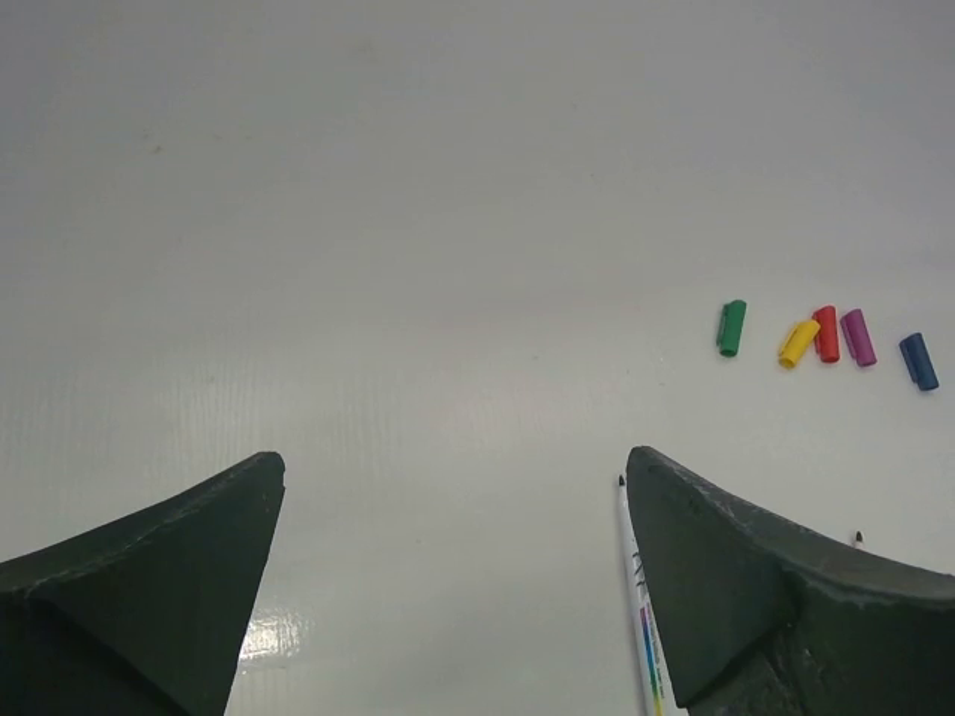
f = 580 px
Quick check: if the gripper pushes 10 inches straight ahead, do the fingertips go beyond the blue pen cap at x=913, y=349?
Yep
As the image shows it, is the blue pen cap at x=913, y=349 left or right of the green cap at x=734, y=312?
Right
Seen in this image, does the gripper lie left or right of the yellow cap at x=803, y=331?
Left
